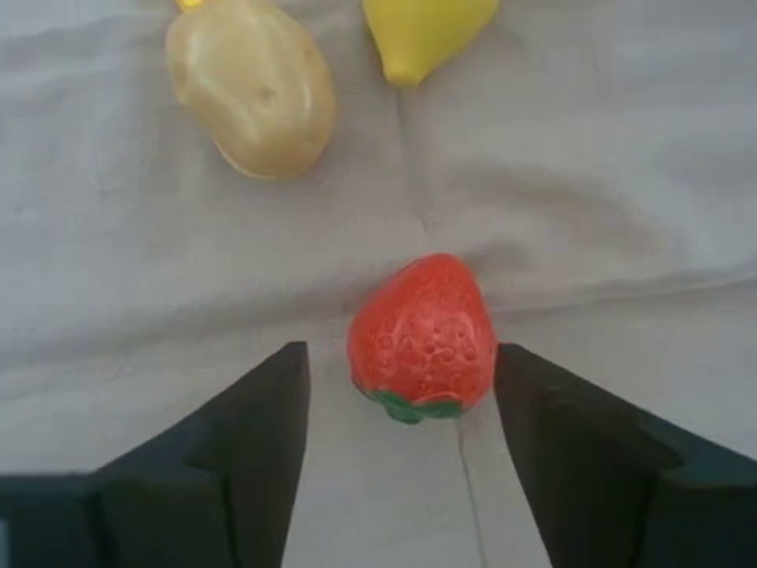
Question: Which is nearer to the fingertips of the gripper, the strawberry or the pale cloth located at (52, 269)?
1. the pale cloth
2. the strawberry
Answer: 2. the strawberry

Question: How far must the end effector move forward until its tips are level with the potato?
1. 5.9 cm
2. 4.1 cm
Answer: 1. 5.9 cm

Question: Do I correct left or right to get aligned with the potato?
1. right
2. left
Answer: 2. left

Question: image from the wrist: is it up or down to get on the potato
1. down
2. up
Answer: 2. up

